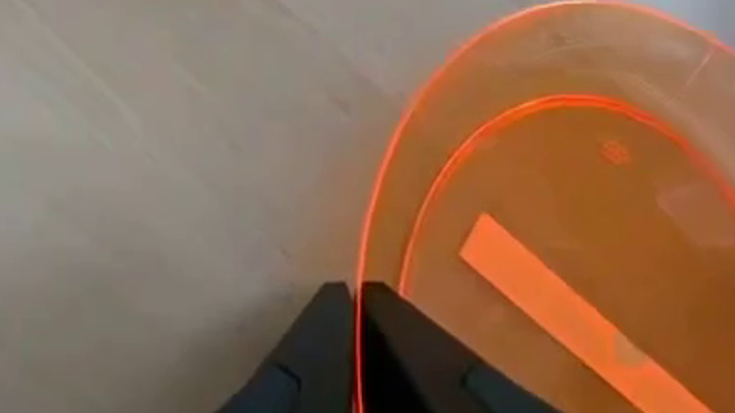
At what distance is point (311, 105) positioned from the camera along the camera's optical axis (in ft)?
0.407

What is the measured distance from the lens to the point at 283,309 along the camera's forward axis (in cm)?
11.2

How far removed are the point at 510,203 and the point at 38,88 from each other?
0.100 m

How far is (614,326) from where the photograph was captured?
0.149 m

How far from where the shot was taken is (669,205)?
0.164 m

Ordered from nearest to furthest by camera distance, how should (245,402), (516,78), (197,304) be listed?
(245,402)
(197,304)
(516,78)

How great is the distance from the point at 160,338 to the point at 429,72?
0.266ft

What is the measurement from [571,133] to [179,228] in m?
0.098

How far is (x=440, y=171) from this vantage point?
136 millimetres

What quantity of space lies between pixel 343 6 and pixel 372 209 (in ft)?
0.146

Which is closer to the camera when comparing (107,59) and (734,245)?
(107,59)

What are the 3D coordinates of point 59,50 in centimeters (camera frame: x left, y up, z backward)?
(5.5, 2.8, -10.3)

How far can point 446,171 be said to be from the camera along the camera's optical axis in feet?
0.448

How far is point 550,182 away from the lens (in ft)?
0.488

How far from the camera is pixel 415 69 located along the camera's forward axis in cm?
13.8

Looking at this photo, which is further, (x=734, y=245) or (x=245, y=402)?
(x=734, y=245)

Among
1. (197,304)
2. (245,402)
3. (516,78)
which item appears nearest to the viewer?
(245,402)

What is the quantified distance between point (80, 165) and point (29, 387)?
0.037m

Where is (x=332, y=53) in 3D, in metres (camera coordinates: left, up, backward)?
(0.008, 0.032, -0.129)

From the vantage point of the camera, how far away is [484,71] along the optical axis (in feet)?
0.483

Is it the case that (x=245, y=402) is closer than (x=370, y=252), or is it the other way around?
(x=245, y=402)

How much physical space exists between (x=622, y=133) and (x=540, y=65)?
0.091 ft

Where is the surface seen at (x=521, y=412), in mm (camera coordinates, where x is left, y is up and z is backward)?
(-16, -21, -65)
